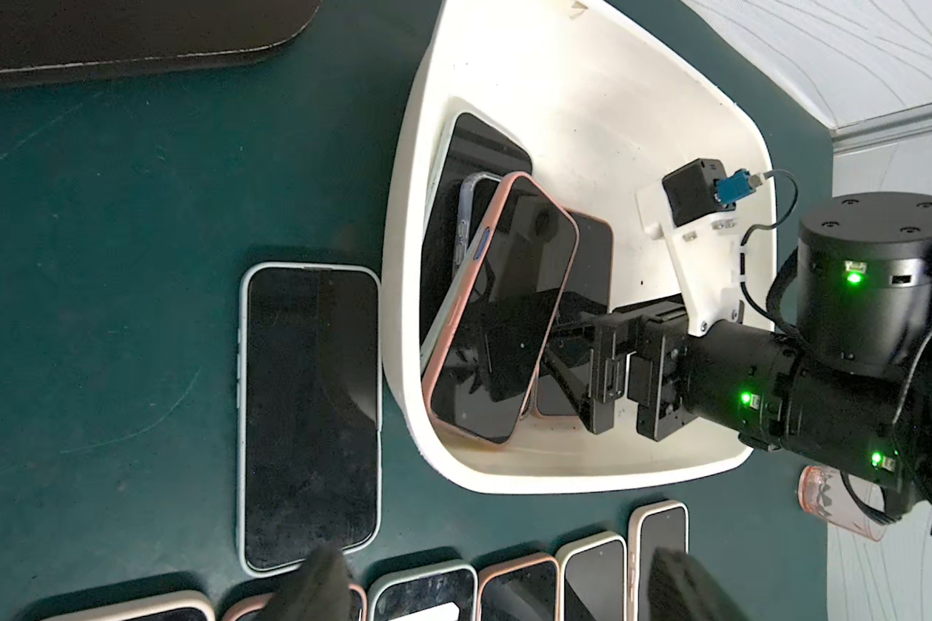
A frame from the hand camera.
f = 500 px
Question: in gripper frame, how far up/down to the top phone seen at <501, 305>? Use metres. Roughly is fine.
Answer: Down: 0.05 metres.

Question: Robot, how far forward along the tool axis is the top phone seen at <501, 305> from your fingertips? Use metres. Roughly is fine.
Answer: 0.20 metres.

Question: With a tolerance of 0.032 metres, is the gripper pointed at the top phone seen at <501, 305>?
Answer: No.

